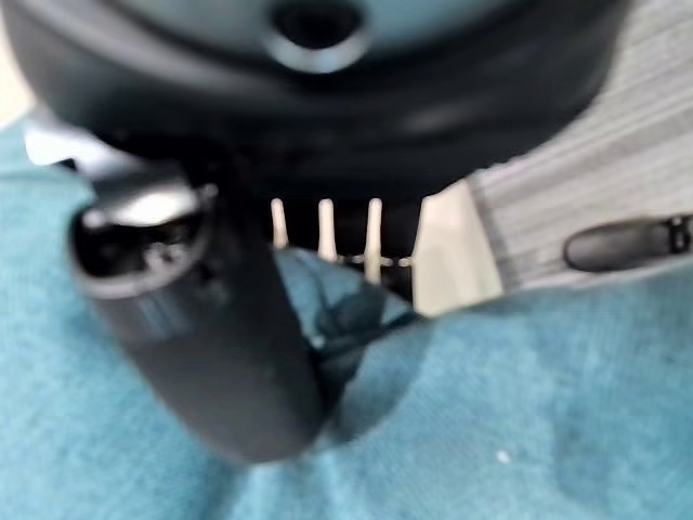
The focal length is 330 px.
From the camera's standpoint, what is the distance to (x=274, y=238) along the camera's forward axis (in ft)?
0.366

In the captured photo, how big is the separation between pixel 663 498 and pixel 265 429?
97 mm

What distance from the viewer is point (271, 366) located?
86 millimetres

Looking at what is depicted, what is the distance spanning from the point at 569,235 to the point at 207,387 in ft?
1.954

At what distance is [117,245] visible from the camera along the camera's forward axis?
0.062 meters

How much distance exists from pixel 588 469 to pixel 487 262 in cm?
20.7

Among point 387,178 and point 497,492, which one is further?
point 497,492

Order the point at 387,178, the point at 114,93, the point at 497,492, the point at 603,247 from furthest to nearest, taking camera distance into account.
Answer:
the point at 603,247, the point at 497,492, the point at 387,178, the point at 114,93

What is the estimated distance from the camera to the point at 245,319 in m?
0.073

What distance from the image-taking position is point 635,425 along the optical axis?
76mm

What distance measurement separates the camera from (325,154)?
61 mm

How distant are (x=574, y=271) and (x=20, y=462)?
0.631m

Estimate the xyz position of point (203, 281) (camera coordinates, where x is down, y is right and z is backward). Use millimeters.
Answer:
(2, -27, -62)

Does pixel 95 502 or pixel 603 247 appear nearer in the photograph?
pixel 95 502

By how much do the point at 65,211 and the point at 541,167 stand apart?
0.616 metres

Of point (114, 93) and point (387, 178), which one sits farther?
point (387, 178)

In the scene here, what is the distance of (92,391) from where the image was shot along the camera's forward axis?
0.359ft

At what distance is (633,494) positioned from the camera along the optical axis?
0.241ft

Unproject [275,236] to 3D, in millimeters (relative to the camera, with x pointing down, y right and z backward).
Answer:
(-12, -25, -115)

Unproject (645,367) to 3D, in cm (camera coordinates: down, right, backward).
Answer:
(2.3, 7.2, -7.8)

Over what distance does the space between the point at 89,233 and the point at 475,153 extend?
74 mm

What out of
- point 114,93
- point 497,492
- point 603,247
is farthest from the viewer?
point 603,247

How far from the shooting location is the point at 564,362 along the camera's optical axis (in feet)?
0.295
